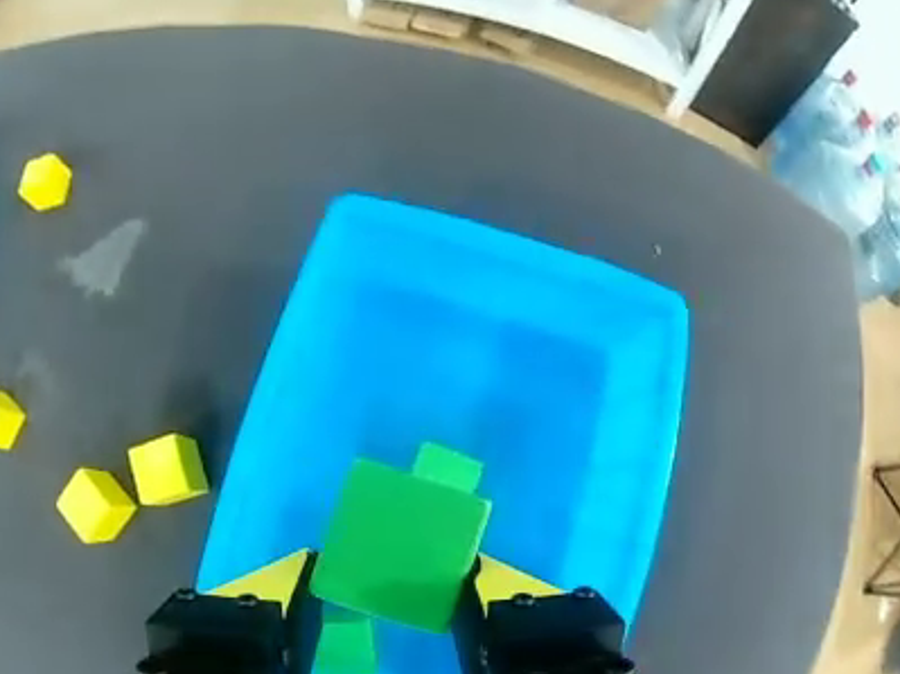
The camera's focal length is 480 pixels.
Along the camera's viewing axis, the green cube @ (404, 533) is 3.8 inches out.
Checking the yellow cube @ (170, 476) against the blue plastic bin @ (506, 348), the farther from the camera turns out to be the blue plastic bin.
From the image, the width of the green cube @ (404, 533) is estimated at 1.2 inches.
